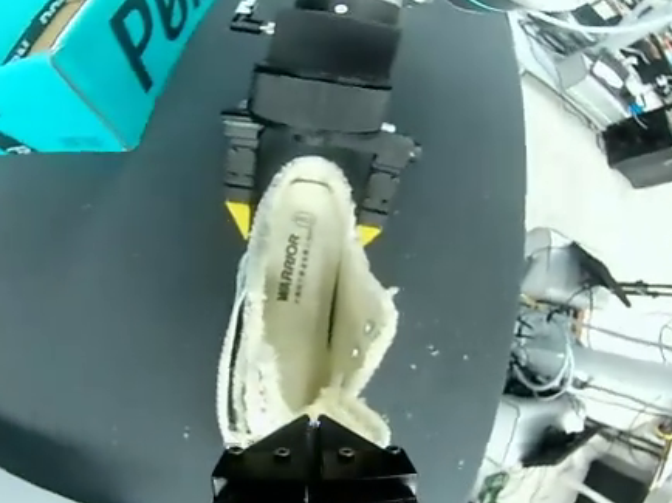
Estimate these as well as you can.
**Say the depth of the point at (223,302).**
255 millimetres.

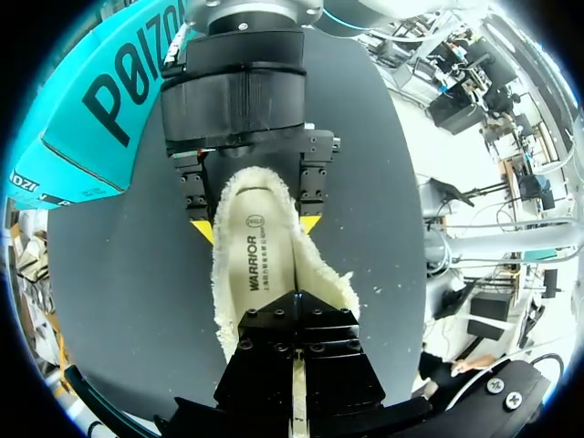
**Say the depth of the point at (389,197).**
253 millimetres.

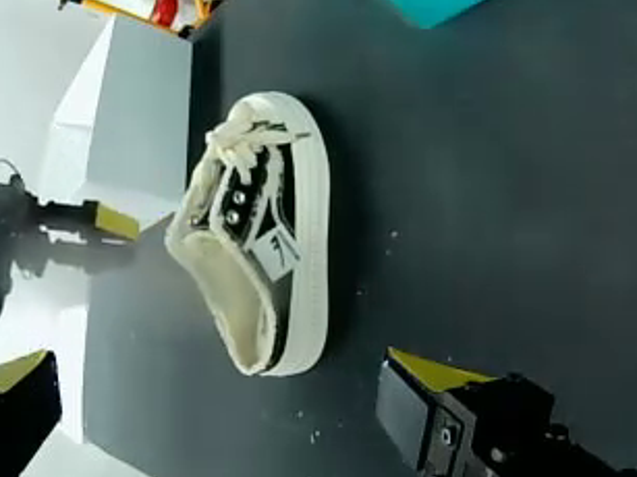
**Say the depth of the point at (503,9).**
271 millimetres.

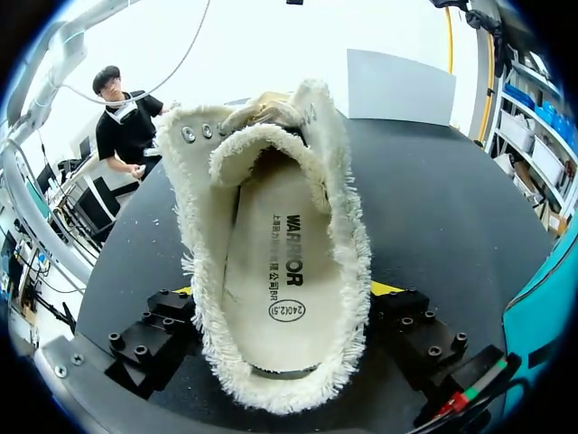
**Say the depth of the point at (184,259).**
135 millimetres.

